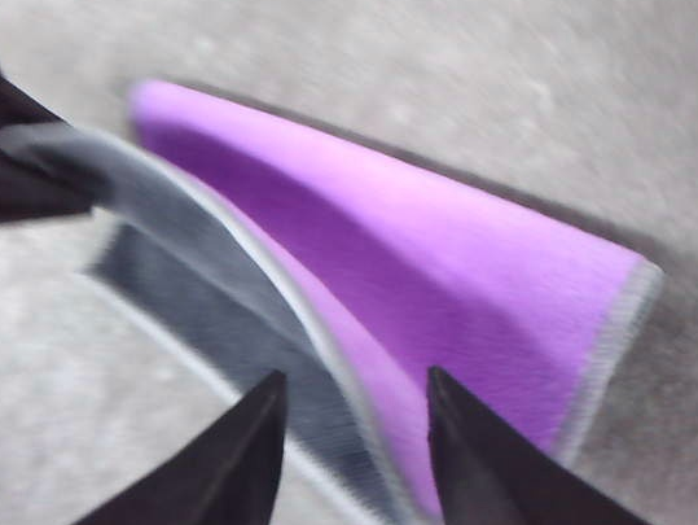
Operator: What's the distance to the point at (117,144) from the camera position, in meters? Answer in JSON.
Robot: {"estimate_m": 0.181}
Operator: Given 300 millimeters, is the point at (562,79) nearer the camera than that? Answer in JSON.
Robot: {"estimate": true}
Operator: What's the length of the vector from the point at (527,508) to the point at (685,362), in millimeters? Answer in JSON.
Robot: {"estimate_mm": 103}
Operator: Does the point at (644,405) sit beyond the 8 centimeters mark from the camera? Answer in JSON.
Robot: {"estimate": true}
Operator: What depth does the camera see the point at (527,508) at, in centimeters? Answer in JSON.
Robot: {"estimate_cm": 7.4}
